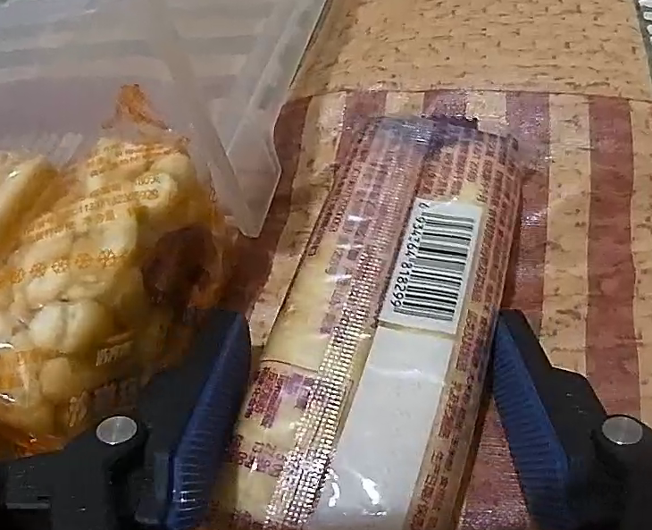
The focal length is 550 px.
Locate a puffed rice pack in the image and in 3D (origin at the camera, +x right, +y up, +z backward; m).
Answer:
(87, 278), at (-0.047, -0.004, -0.103)

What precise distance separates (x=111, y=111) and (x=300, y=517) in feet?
0.32

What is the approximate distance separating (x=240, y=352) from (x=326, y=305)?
0.02 m

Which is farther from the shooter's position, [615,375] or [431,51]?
[431,51]

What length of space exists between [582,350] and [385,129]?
0.08m

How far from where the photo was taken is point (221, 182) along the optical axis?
0.13 metres

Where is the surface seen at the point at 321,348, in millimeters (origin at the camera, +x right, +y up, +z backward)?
(-1, -16, -106)

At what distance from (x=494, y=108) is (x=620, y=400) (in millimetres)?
88

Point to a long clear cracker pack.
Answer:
(390,340)

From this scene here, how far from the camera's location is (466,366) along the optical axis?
102 mm

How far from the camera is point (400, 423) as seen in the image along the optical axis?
0.312ft

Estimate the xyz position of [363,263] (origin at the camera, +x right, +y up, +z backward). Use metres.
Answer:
(0.008, 0.000, -0.115)

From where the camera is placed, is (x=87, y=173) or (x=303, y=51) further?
(x=303, y=51)

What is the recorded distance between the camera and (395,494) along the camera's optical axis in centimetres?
8.9

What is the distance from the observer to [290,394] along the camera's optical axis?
0.334 feet

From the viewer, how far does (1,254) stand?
10.5 cm

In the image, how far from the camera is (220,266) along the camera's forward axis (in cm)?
13.7

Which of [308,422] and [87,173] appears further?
[87,173]

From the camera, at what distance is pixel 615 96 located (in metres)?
0.14
